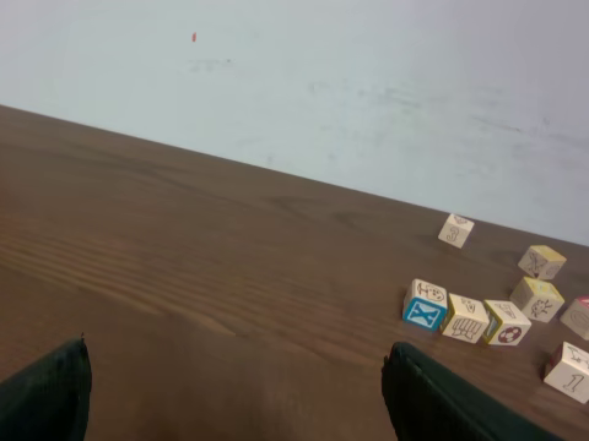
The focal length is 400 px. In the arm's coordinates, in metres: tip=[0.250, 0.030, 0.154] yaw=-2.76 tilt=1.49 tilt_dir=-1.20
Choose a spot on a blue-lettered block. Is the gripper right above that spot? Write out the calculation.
Blue-lettered block: at (425, 299)
Going straight down, the gripper lands: below the picture
Offset right in the picture ≈ 0.194 m
Offset up in the picture ≈ 0.208 m
Picture right, in the arm's axes = (cos(yaw), sin(yaw)) = (cos(-2.76), sin(-2.76)) = (-0.928, -0.372)
Picture up, in the arm's axes = (-sin(yaw), cos(yaw)) = (0.372, -0.928)
Move = offset right · picture right + offset up · picture up = 0.194 · (-0.928, -0.372) + 0.208 · (0.372, -0.928) = (-0.103, -0.265) m
Goal = tip + move = (0.250, 0.030) + (-0.103, -0.265) = (0.147, -0.235) m
Length of the move = √((-0.103)² + (-0.265)²) = 0.284 m
Lined up (within 0.02 m)? 0.284 ≥ 0.02, so no
